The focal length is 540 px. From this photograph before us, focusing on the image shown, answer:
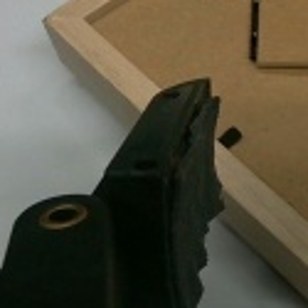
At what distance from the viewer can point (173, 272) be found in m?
0.080

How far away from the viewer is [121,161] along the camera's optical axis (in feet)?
0.262

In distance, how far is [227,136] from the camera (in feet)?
0.482

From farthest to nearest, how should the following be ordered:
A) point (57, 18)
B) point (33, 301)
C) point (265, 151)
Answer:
point (57, 18) > point (265, 151) > point (33, 301)

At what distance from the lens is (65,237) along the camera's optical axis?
0.235 ft

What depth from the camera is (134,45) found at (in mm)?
166

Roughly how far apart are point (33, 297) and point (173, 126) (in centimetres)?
3.6

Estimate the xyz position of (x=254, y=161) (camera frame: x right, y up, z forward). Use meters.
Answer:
(0.027, -0.002, 0.143)

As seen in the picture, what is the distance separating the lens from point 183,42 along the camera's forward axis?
164 mm

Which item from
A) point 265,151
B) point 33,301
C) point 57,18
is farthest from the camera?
point 57,18

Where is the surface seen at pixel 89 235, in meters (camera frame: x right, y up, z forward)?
(-0.007, -0.010, 0.071)

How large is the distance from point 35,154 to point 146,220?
0.359ft

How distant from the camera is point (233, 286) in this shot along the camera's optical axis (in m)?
0.154

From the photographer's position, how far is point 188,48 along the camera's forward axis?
163 mm

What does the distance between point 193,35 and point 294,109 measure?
4.0 centimetres

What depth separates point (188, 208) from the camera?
85mm

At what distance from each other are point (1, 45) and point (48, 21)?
39 millimetres

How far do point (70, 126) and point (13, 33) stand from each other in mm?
46

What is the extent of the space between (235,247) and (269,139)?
0.115ft

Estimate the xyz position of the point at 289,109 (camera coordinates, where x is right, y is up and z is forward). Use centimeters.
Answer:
(3.9, 1.2, 14.8)

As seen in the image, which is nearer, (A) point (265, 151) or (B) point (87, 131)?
(A) point (265, 151)

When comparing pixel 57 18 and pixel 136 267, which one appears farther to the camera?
pixel 57 18

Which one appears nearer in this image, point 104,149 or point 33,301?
point 33,301
